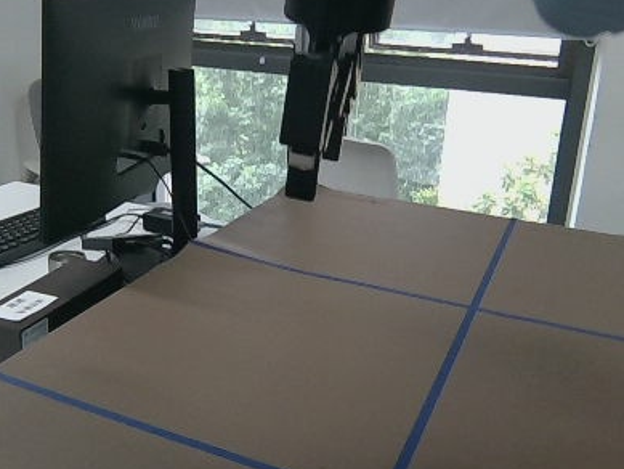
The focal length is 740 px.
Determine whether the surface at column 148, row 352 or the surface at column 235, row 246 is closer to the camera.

The surface at column 148, row 352

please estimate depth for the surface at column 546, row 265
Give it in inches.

42.5 in

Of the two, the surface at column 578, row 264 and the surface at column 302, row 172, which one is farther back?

The surface at column 578, row 264

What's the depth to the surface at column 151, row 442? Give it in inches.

24.5 in

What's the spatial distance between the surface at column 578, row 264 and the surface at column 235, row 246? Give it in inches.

19.3 in

